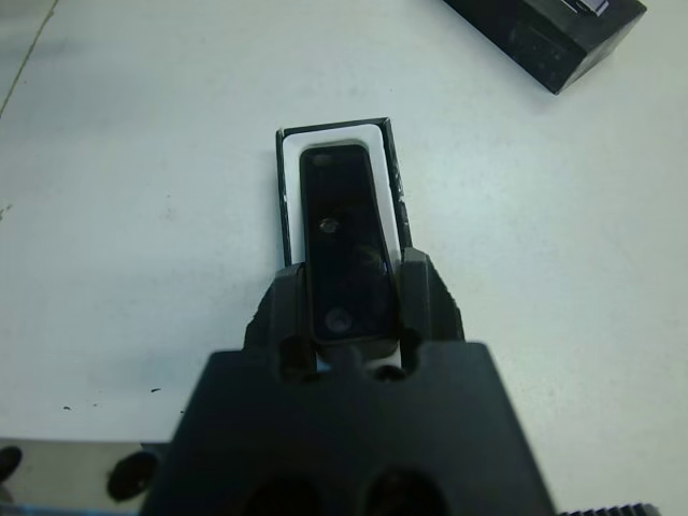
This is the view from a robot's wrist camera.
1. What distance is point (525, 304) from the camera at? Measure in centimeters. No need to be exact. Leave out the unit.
14
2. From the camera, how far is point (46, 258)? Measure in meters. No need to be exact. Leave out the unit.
0.14
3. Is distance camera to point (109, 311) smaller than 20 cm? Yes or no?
Yes.
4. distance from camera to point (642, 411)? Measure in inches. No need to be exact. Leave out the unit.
5
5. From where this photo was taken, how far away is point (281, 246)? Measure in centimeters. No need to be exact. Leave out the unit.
14
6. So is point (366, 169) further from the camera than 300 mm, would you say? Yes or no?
No.
